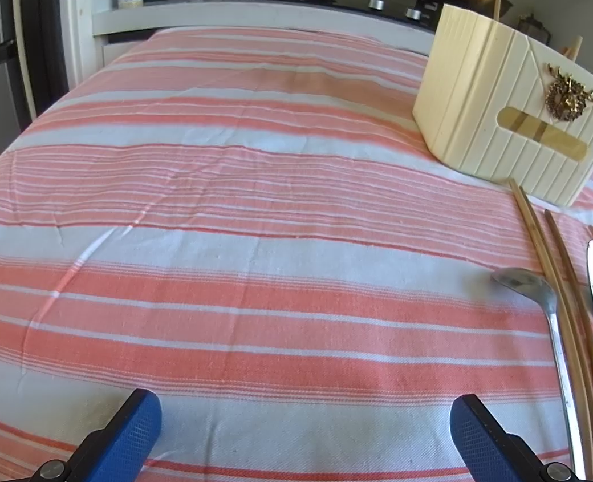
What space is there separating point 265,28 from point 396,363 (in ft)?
2.091

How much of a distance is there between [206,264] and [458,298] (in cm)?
12.0

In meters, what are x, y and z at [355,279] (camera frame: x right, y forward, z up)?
(0.027, 0.157, -0.017)

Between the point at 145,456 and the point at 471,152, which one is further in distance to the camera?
the point at 471,152

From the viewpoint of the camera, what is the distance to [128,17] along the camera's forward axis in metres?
0.537

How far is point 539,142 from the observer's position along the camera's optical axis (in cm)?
22.3

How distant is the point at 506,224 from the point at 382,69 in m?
0.325

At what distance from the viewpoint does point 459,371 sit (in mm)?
128

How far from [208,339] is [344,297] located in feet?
0.195

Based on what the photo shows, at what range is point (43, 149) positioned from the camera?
216 millimetres

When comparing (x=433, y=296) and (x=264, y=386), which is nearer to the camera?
(x=264, y=386)

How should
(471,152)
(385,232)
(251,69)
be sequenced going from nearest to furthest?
(385,232) < (471,152) < (251,69)

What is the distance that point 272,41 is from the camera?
0.482 m

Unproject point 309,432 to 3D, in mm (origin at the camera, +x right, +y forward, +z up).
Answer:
(4, 104, -63)

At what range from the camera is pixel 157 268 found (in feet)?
0.485

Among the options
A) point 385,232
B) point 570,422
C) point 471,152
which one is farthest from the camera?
point 471,152

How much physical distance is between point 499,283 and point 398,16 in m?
0.729

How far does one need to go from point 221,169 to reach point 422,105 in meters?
0.204

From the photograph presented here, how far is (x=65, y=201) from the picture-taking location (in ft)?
0.574

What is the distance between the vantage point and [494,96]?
0.209m

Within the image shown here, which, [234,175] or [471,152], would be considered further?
[471,152]

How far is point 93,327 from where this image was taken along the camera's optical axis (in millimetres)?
122

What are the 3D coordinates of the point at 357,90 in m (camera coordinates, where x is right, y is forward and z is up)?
(0.062, 0.343, 0.159)
